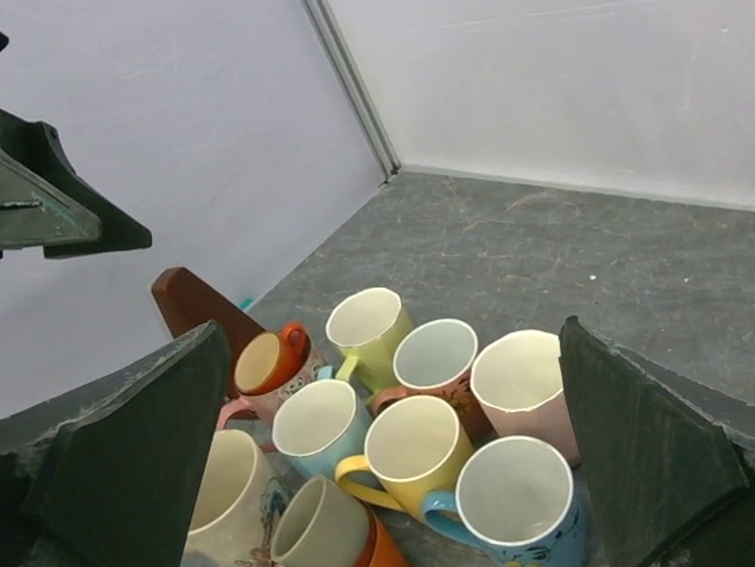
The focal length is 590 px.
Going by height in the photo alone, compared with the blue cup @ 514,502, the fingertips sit higher.
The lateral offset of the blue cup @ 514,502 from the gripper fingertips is 8.6cm right.
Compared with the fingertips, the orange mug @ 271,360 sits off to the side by 12.1cm left.
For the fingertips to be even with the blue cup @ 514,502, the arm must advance 5.5cm.
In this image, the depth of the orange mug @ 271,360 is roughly 56.5cm.
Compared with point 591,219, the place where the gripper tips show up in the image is lower.
